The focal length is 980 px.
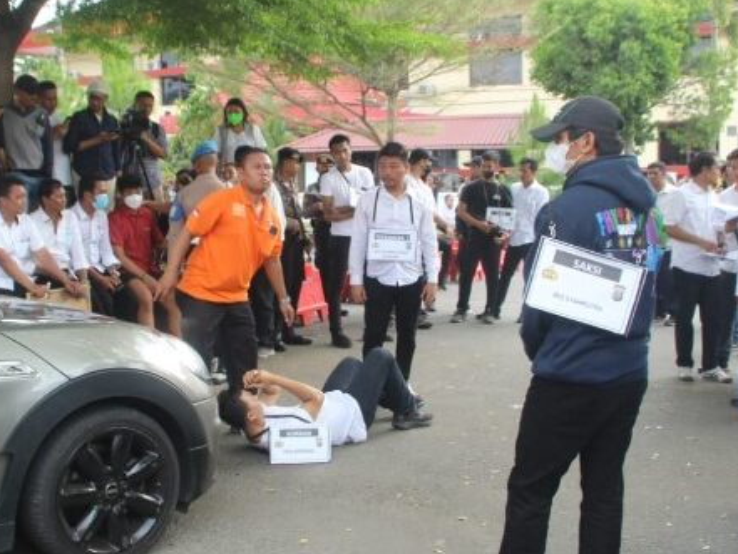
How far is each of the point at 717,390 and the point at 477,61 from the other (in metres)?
22.3

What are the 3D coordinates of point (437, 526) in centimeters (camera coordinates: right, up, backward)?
(34, -125, -494)

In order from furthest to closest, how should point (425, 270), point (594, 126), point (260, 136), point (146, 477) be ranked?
1. point (260, 136)
2. point (425, 270)
3. point (146, 477)
4. point (594, 126)

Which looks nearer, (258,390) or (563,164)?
(563,164)

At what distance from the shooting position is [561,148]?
3.82m

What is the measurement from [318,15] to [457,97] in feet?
93.6

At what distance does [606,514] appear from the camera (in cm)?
370

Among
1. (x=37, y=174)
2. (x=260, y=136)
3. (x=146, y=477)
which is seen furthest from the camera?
(x=260, y=136)

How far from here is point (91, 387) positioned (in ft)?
13.7

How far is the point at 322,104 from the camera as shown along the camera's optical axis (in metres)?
28.3

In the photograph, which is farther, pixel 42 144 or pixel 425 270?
pixel 42 144

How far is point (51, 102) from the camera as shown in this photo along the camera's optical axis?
9.29 meters

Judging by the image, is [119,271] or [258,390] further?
[119,271]

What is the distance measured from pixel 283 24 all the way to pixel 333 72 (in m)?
1.41

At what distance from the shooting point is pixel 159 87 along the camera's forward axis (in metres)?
43.0

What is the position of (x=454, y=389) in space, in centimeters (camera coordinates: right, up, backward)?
(70, -92, -810)

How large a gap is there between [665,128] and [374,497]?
28162mm

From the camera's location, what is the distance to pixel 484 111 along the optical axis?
36.8 m

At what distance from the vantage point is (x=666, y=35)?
27.0m

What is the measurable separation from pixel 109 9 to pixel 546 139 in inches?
212

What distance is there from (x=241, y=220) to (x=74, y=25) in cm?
347

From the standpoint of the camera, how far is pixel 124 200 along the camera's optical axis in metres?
8.72

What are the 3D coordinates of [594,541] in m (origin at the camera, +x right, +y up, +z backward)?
(0.84, -0.98, -3.70)
